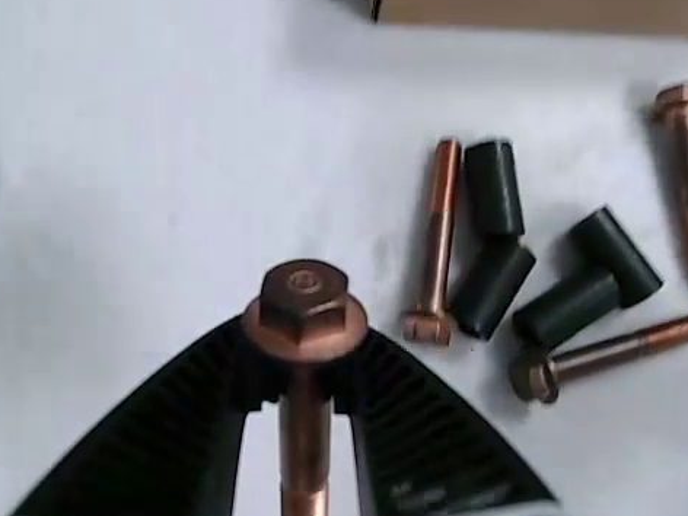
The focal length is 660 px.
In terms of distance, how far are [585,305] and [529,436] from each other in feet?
0.16

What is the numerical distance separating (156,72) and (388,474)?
0.20 m

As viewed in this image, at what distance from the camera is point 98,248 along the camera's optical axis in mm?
232

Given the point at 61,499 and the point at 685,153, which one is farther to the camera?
the point at 685,153

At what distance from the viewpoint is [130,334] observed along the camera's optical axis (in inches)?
8.97

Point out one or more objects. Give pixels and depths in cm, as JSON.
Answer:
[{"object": "copper bolt", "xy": [301, 454], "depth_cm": 13.1}, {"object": "single bolt", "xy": [433, 244], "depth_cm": 23.5}]

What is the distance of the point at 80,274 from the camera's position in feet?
0.76

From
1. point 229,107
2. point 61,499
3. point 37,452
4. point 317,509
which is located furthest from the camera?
point 229,107

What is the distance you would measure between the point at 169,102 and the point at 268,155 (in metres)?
0.04

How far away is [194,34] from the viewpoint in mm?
250

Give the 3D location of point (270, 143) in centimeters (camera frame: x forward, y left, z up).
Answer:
(24.5, 2.8, 4.3)

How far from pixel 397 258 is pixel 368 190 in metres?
0.03

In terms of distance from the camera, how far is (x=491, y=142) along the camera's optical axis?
236mm

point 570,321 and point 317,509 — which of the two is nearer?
point 317,509

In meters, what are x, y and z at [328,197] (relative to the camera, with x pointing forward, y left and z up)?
(0.244, 0.006, 0.023)

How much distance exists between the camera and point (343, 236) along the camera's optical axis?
24.1 centimetres

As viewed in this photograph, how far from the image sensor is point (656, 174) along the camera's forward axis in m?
0.26

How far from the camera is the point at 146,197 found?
23.7 cm
